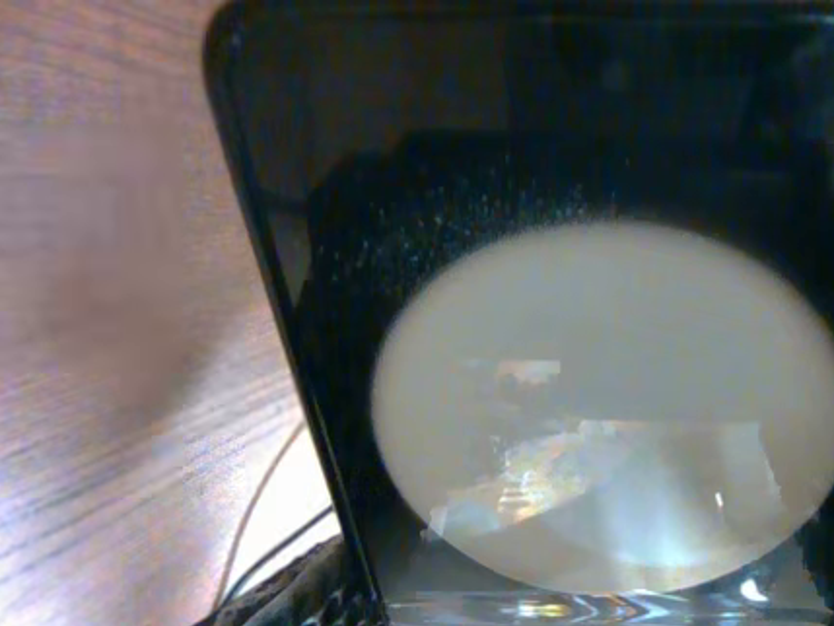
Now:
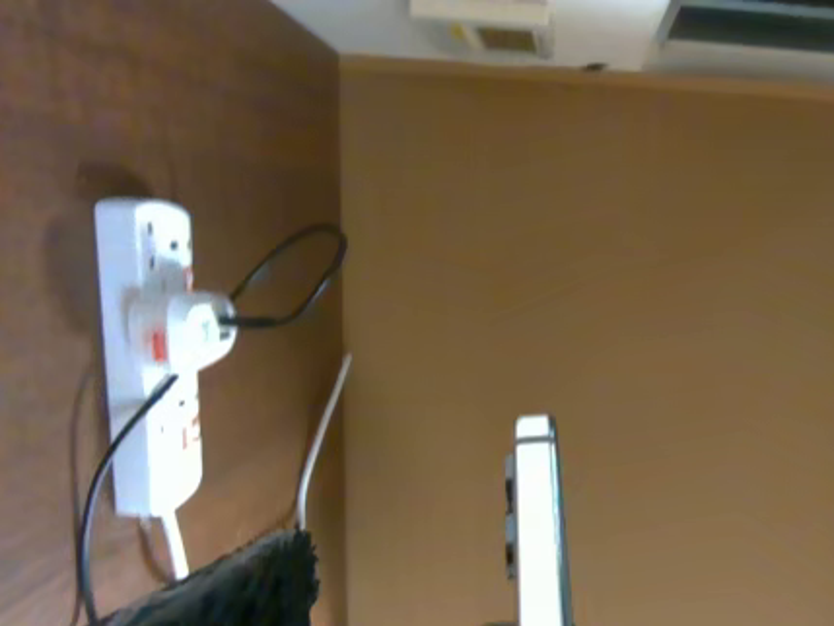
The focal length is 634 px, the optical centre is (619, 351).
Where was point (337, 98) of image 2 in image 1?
out of view
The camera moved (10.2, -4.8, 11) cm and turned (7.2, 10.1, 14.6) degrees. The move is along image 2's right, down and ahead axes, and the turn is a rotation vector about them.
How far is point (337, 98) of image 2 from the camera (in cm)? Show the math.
In image 1: out of view, so can't triangulate
Depth ~ 75.1 cm
